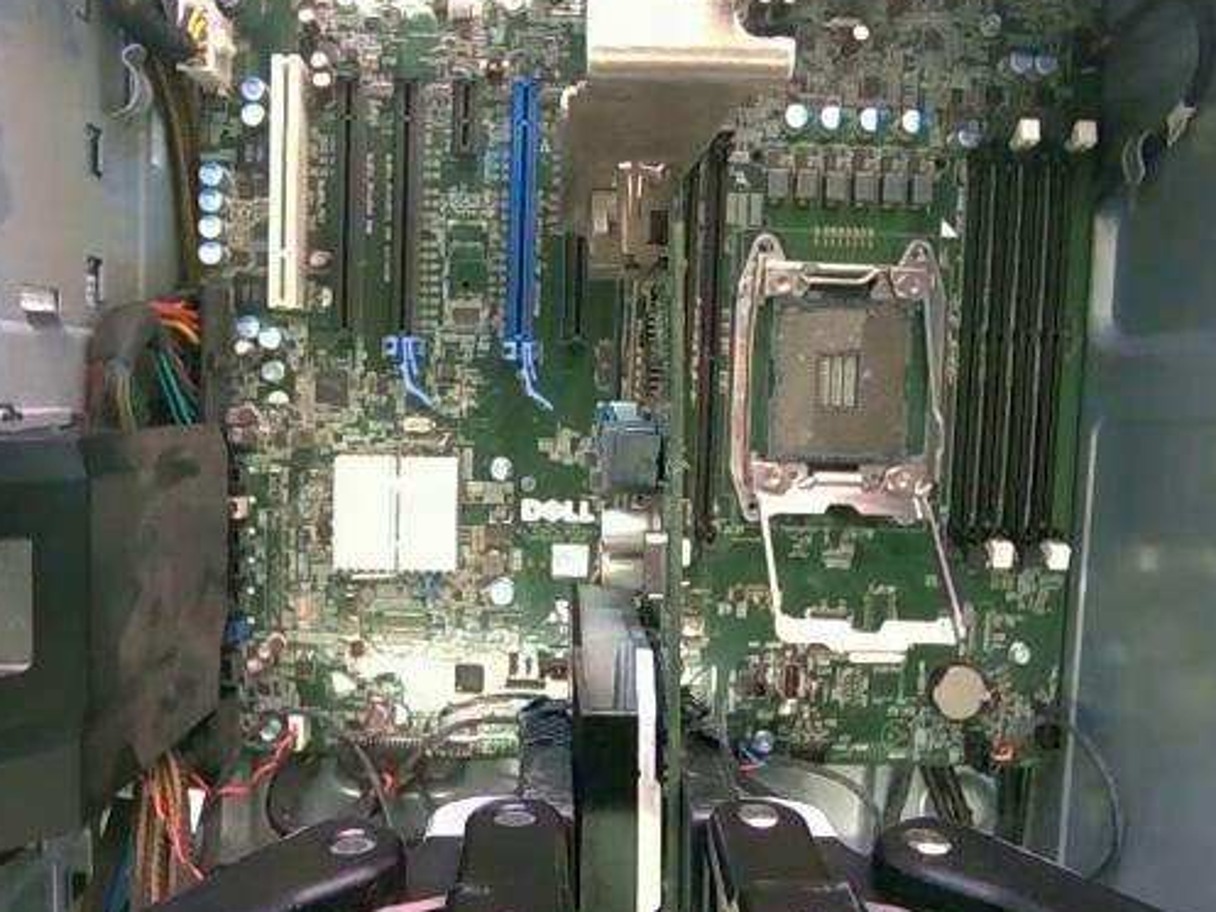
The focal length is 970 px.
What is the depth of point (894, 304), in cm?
34.6
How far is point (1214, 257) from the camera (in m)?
0.287
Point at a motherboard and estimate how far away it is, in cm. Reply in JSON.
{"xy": [456, 429], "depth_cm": 34.8}
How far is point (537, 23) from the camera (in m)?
0.338
